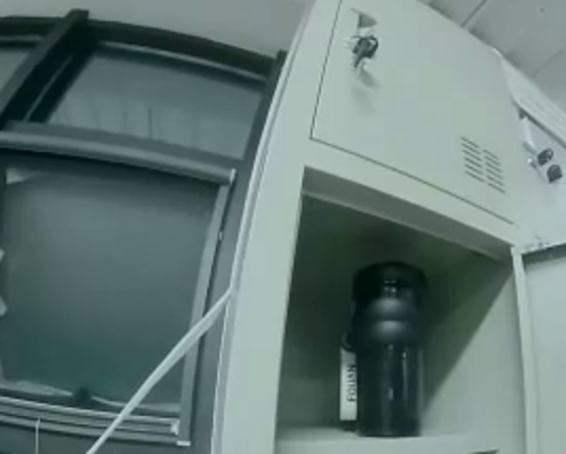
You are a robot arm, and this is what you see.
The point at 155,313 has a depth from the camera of 0.951 meters.
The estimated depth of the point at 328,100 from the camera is 0.325 meters.
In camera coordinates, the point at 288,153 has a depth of 0.278 meters.
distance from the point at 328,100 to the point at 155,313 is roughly 0.840 meters
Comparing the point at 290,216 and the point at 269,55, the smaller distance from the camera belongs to the point at 290,216.
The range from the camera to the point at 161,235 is 1.067 meters.
